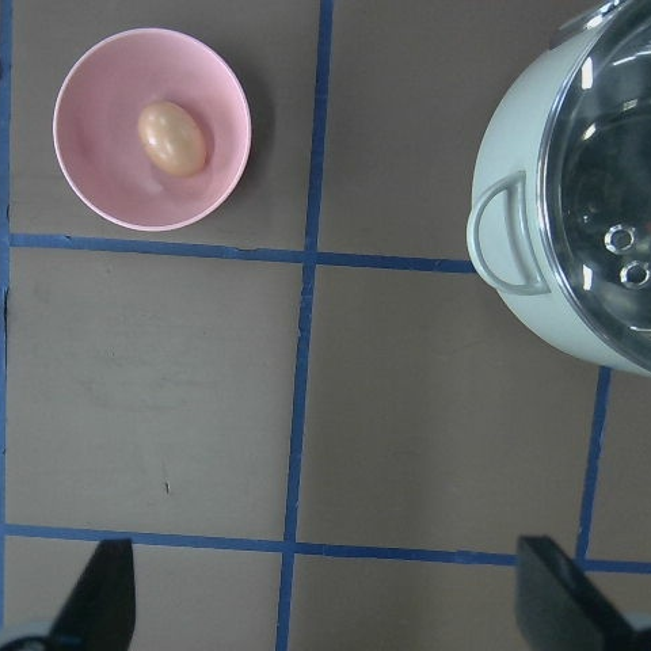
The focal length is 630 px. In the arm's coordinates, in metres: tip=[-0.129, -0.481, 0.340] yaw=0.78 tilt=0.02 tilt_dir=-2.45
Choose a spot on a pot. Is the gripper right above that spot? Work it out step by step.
Pot: pixel (526, 178)
Where the gripper would land: (295, 355)
Gap right in the picture ≈ 0.129 m
Gap up in the picture ≈ 0.121 m
Picture right, in the arm's axes = (cos(yaw), sin(yaw)) = (cos(0.78), sin(0.78)) = (0.711, 0.703)
Picture up, in the arm's axes = (-sin(yaw), cos(yaw)) = (-0.703, 0.711)
Move = gap right × picture right + gap up × picture up = 0.129 × (0.711, 0.703) + 0.121 × (-0.703, 0.711) = (0.007, 0.177) m
Target = tip + move = (-0.129, -0.481) + (0.007, 0.177) = (-0.122, -0.304) m
Length of the move = √(0.007² + 0.177²) = 0.177 m
Lined up (within 0.02 m)? 0.177 ≥ 0.02, so no
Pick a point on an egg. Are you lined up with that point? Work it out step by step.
Egg: pixel (171, 136)
Where the gripper would land: (295, 355)
Gap right in the picture ≈ -0.091 m
Gap up in the picture ≈ 0.167 m
Picture right, in the arm's axes = (cos(yaw), sin(yaw)) = (cos(0.78), sin(0.78)) = (0.711, 0.703)
Picture up, in the arm's axes = (-sin(yaw), cos(yaw)) = (-0.703, 0.711)
Move = gap right × picture right + gap up × picture up = -0.091 × (0.711, 0.703) + 0.167 × (-0.703, 0.711) = (-0.182, 0.055) m
Target = tip + move = (-0.129, -0.481) + (-0.182, 0.055) = (-0.311, -0.426) m
Length of the move = √((-0.182)² + 0.055²) = 0.190 m
Lined up (within 0.02 m)? 0.190 ≥ 0.02, so no
